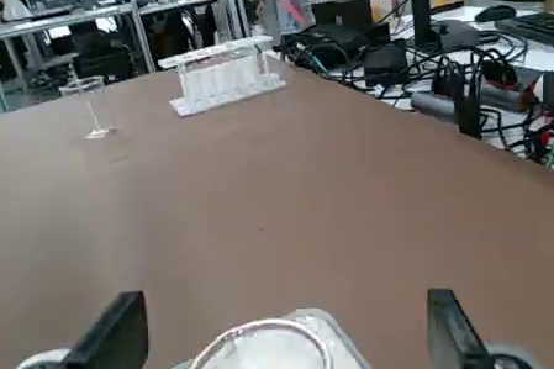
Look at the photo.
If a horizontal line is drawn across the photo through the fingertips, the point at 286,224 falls above it.
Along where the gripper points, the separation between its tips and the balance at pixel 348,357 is 0.108 m.
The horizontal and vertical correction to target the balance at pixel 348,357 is 0.026 m right and 0.093 m down.
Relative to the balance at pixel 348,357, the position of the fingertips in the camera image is higher.
